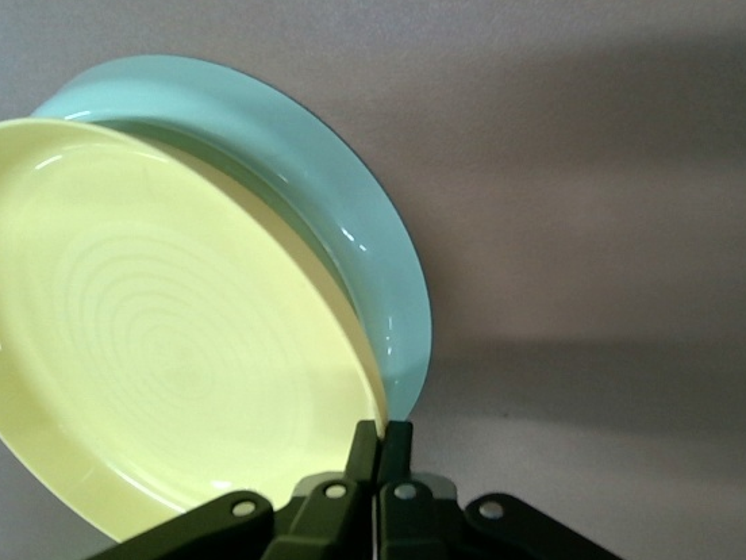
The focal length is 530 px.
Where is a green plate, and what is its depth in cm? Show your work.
Location: (352, 236)
Opposite edges: (109, 61), (432, 333)
Size in pixels = sqrt((432 - 109)^2 + (333 - 61)^2) = 422 px
Actual size: about 14.2 cm
Distance = focal length * actual size / size in pixels = 530 * 14.2 / 422 = 17.8 cm
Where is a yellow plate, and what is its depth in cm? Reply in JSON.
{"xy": [164, 357], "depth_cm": 19.1}
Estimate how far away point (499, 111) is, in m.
0.149
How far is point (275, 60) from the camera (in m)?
0.160
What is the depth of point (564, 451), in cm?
19.3
